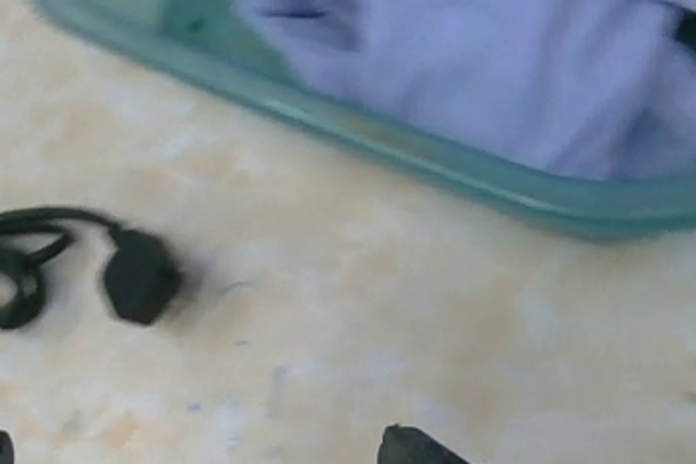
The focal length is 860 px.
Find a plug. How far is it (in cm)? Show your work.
Position in the image: (139, 278)
Endpoints: (134, 321), (150, 235)
Span in pixels = sqrt((150 - 134)^2 + (321 - 235)^2) = 87 px
Real span ≈ 3.8 cm
Depth = focal length * real span / span in pixels = 860 * 3.8 / 87 = 37.6 cm
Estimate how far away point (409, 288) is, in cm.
36.5
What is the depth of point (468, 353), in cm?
34.6
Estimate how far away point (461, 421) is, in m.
0.339
